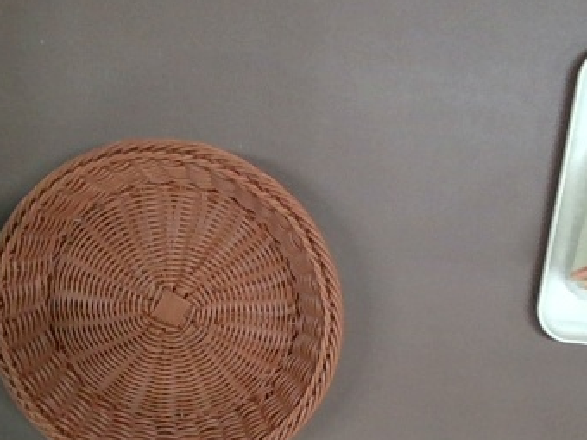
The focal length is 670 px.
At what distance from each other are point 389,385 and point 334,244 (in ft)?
0.475

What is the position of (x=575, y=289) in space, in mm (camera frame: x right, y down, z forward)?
(259, 64, 599)

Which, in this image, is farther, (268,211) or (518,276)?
(518,276)

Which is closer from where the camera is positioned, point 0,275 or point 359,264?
point 0,275

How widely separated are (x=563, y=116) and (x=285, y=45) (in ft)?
0.809

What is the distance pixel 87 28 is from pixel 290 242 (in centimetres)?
24.3

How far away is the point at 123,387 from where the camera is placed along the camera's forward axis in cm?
59.9

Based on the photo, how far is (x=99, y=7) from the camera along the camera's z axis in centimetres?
56.7

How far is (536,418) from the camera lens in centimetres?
61.8

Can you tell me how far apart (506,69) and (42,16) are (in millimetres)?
388

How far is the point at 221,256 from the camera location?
0.579 meters

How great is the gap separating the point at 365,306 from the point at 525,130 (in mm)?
209

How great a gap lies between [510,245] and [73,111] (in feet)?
1.302

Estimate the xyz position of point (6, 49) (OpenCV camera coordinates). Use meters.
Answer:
(-0.236, -0.139, 0.572)

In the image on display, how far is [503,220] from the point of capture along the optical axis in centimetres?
59.2

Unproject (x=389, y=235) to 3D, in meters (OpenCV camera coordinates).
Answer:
(0.086, 0.015, 0.594)

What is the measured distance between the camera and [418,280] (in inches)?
23.60

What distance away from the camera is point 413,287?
1.970 ft

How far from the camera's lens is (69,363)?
59.5 centimetres

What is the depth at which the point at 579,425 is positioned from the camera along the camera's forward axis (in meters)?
0.619

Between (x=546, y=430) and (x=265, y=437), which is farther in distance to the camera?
(x=546, y=430)
